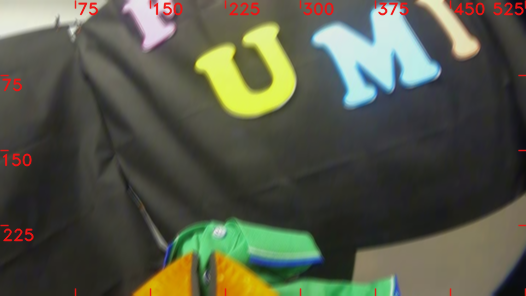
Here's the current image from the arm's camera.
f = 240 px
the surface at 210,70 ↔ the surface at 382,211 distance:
85cm
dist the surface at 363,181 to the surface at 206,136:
59cm
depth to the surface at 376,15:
58cm
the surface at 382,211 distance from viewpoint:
79cm
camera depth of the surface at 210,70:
79cm
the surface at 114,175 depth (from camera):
78cm
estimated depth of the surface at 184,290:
9cm
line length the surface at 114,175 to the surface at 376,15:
114cm
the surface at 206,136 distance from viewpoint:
84cm
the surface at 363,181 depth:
78cm
